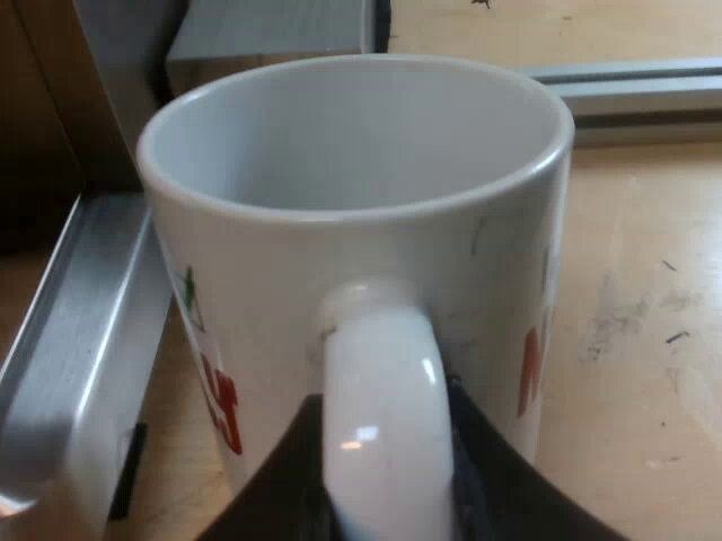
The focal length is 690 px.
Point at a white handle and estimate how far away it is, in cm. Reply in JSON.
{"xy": [387, 425], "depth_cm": 8.5}
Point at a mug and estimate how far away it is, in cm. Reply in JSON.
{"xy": [334, 220], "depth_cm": 10.1}
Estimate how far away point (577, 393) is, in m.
0.246
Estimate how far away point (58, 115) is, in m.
0.236
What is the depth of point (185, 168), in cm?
14.2
